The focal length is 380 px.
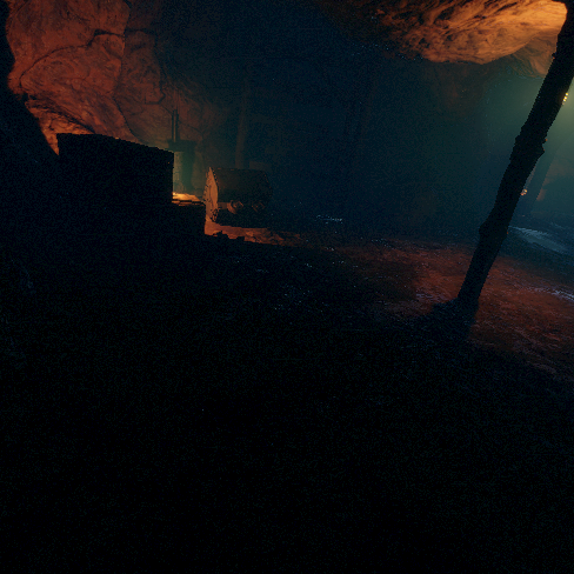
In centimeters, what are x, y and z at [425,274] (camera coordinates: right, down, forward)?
(304, -28, 835)

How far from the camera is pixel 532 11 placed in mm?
6584

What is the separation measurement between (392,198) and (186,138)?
22.4 ft

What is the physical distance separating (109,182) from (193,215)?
156 centimetres

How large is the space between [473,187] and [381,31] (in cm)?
885

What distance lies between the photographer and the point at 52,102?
8.52 meters

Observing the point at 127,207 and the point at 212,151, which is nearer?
the point at 127,207

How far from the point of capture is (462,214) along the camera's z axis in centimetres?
1399

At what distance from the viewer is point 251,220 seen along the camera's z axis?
9678mm

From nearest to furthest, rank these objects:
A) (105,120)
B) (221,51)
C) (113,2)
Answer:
(113,2), (105,120), (221,51)

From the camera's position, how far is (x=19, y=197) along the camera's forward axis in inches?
285

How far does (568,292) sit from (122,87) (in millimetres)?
12177

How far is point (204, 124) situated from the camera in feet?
37.9

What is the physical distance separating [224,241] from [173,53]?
6.26m

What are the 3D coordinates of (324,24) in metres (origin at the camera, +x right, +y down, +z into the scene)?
(0.97, -6.92, 10.13)

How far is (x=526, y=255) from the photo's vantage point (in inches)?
450

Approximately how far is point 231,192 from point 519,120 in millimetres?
11997

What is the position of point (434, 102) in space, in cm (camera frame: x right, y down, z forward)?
(440, -551, 1148)

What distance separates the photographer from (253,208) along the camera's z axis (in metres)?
9.19

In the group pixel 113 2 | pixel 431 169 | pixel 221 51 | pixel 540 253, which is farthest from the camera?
pixel 431 169

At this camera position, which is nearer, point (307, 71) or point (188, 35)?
point (188, 35)

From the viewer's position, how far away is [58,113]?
8345 millimetres

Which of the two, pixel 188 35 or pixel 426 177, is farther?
pixel 426 177
